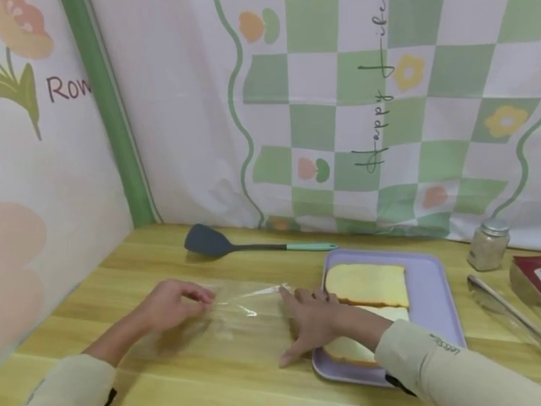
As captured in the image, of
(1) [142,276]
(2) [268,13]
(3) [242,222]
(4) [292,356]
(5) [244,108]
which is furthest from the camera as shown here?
(3) [242,222]

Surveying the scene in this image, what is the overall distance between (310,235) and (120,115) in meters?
0.48

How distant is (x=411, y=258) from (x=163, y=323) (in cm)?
46.9

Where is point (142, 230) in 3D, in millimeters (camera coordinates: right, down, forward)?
(-303, 73, 865)

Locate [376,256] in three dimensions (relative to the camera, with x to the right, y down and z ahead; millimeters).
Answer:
(211, 119, 710)

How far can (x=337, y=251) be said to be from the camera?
2.414 ft

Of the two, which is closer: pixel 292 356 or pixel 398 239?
pixel 292 356

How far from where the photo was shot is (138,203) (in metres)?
0.85

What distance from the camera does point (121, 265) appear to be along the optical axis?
30.09 inches

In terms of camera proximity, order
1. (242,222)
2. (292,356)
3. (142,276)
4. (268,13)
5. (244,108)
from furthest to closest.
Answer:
(242,222) > (142,276) > (244,108) > (268,13) > (292,356)

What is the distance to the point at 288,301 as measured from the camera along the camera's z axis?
21.96 inches

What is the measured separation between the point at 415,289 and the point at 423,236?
8.00 inches

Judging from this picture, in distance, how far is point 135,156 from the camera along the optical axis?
0.79 meters

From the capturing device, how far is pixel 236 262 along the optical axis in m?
0.75

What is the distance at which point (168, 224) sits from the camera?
896 mm

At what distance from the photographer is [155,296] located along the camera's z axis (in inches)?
21.04

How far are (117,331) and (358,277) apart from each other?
1.335ft

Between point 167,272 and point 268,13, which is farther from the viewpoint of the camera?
point 167,272

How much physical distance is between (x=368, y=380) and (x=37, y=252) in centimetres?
55.7

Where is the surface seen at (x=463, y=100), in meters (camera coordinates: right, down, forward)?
(0.322, -0.191, 0.603)

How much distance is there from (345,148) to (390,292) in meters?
0.29

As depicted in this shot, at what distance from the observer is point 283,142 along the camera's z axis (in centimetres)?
67.8
